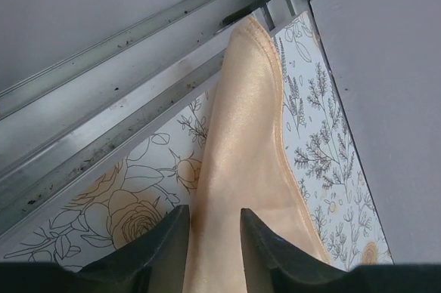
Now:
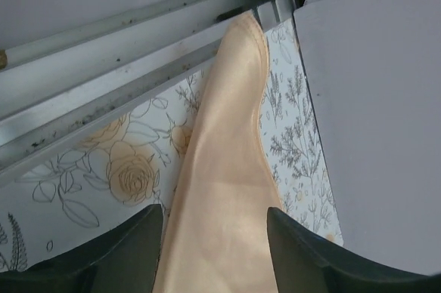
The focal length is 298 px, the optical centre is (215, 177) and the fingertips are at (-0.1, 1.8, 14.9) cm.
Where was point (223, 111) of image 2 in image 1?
[235, 134]
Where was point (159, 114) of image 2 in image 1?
[161, 151]
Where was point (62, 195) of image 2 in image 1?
[59, 261]
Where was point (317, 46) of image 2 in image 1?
[340, 36]
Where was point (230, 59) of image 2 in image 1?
[236, 74]
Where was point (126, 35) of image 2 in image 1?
[123, 60]
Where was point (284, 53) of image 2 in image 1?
[302, 52]
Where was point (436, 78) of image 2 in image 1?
out of view
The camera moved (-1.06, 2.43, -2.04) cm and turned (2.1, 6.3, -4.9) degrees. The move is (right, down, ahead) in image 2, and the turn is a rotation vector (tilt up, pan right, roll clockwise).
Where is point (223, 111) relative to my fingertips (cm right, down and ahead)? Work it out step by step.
In image 1: (235, 134)
Lens distortion: small
Without the rotation = (235, 134) rotated by (-2.1, -6.3, 4.9) degrees = (205, 146)
Disparity in y = 146 - 111 = 35 px
Pixels from centre = 146 - 177 = -31 px
Depth = (focal length * move down - pixels from centre * move ahead) / disparity = (298 * 2.43 - (-31) * (-2.04)) / 35 = (724.14 - 63.24) / 35 = 660.9 / 35 = 18.9 cm
Right of the camera = (x - centre x) * depth / focal length = (223 - 215) * 18.9 / 298 = 0.5 cm
Down from the camera = (y - centre y) * depth / focal length = (111 - 177) * 18.9 / 298 = -4.2 cm
Offset = (right, down, depth) - fingertips = (0.5, -4.2, 18.9) - (-0.1, 1.8, 14.9) = (0.6, -6.0, 4.0) cm
Between the fingers? no
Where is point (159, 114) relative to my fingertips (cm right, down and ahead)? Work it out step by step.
In image 1: (161, 151)
Lens distortion: small
Without the rotation = (161, 151) rotated by (-2.1, -6.3, 4.9) degrees = (129, 155)
Disparity in y = 155 - 114 = 41 px
Pixels from centre = 155 - 177 = -22 px
Depth = (focal length * move down - pixels from centre * move ahead) / disparity = (298 * 2.43 - (-22) * (-2.04)) / 41 = (724.14 - 44.88) / 41 = 679.26 / 41 = 16.6 cm
Right of the camera = (x - centre x) * depth / focal length = (159 - 215) * 16.6 / 298 = -3.1 cm
Down from the camera = (y - centre y) * depth / focal length = (114 - 177) * 16.6 / 298 = -3.5 cm
Offset = (right, down, depth) - fingertips = (-3.1, -3.5, 16.6) - (-0.1, 1.8, 14.9) = (-3.0, -5.3, 1.7) cm
Between the fingers? no
